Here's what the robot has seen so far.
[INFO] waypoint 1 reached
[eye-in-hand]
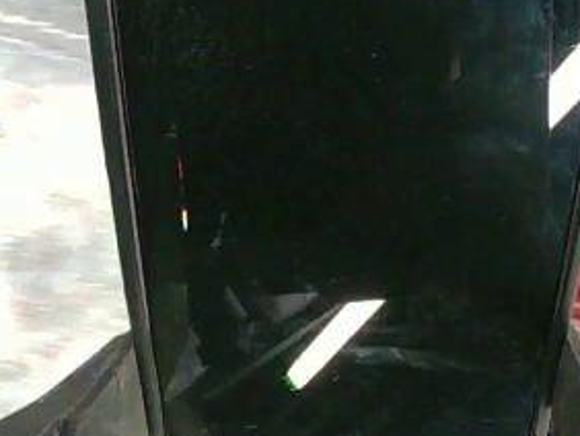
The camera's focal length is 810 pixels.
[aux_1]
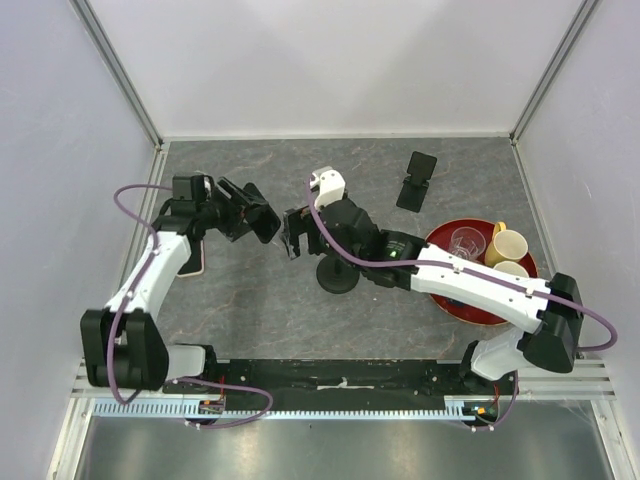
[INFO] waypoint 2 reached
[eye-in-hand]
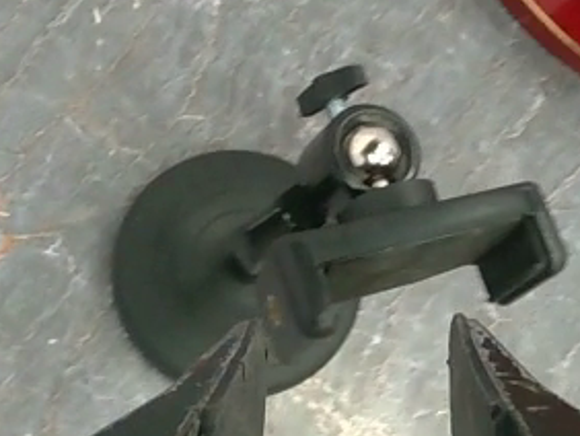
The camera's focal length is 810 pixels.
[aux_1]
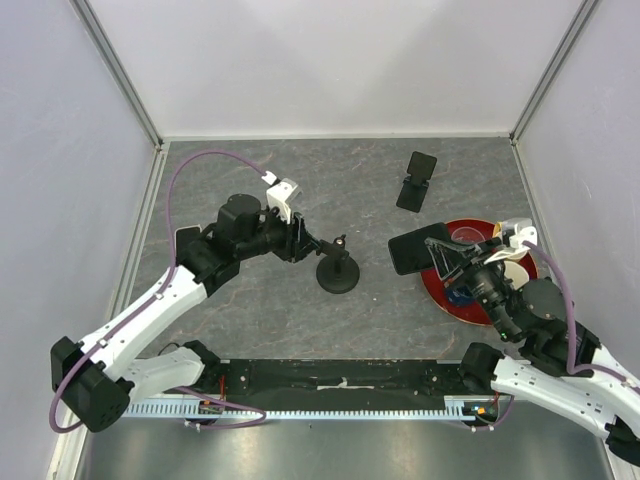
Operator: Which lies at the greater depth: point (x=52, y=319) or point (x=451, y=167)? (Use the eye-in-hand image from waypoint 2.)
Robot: point (x=451, y=167)
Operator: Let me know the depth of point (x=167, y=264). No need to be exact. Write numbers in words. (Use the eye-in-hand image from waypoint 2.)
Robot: thirty-five centimetres
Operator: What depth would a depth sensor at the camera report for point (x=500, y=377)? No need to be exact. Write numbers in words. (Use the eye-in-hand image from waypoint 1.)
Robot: fourteen centimetres
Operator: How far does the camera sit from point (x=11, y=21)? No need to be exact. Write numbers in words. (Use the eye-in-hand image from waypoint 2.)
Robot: thirty-eight centimetres
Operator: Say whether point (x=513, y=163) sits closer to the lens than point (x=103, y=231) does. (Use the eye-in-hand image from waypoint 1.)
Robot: yes
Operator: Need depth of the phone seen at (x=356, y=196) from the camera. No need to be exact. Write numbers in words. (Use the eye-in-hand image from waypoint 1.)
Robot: thirteen centimetres
